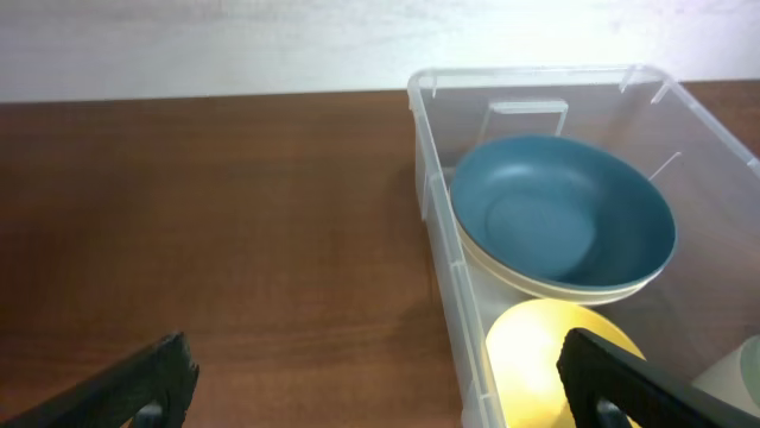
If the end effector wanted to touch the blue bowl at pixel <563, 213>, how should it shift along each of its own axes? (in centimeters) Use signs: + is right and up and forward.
20.0, -11.1, 31.0

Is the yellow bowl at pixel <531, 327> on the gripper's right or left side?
right

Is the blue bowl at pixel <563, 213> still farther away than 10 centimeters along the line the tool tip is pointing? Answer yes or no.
yes

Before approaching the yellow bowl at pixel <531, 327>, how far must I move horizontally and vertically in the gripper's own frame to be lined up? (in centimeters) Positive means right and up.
12.2, -14.7

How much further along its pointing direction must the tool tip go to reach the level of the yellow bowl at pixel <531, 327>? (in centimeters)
17.0

